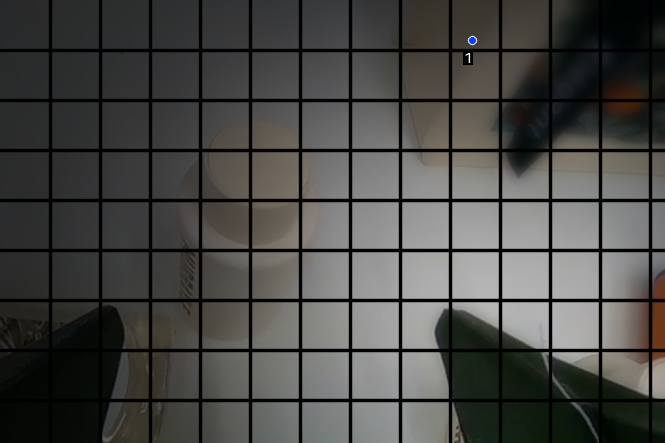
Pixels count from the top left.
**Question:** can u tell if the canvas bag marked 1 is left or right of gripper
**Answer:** right

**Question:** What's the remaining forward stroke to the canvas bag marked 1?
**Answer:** about 28.7 centimetres

